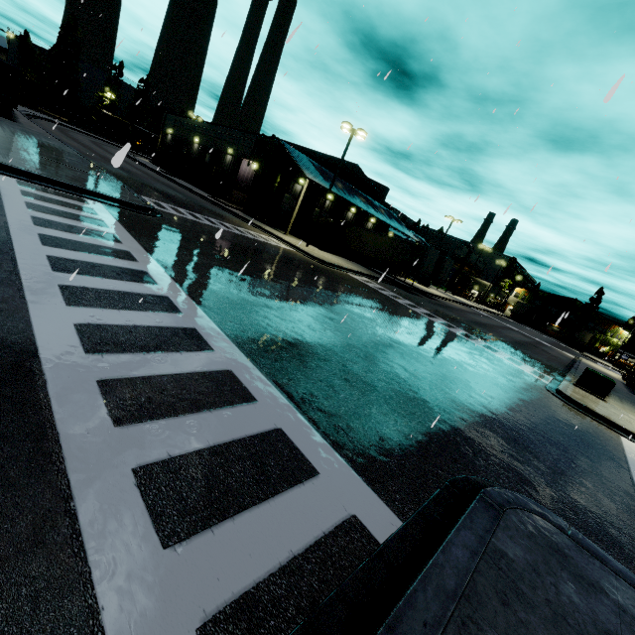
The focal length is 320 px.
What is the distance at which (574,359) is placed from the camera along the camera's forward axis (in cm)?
3753

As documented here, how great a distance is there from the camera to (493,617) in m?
2.77

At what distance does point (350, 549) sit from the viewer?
10.2ft

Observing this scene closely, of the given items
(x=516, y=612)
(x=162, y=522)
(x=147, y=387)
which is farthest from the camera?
(x=147, y=387)

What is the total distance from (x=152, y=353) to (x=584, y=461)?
10.2 meters

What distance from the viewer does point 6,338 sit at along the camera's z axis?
3814 millimetres

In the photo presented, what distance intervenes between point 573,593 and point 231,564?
3673 mm

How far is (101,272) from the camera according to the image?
260 inches

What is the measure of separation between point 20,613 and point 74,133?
6143cm

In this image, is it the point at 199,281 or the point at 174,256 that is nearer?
the point at 199,281

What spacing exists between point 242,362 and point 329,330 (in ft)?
13.4

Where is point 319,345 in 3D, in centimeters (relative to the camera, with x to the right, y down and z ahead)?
(6, 70, 786)

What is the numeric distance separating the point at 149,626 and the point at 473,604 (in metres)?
2.64

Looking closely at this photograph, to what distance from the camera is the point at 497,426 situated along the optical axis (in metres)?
7.77

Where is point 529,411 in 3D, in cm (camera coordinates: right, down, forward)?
(672, 298, 1008)

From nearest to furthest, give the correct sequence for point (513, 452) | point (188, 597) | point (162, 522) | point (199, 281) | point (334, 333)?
point (188, 597), point (162, 522), point (513, 452), point (199, 281), point (334, 333)

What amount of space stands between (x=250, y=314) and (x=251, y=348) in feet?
6.20

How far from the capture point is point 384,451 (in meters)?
4.85

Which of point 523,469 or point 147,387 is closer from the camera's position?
point 147,387

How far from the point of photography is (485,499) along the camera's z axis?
14.0 feet

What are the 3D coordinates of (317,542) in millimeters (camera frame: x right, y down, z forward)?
(-5, 2152, 3041)

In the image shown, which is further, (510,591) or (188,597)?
(510,591)

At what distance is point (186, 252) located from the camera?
35.3 feet
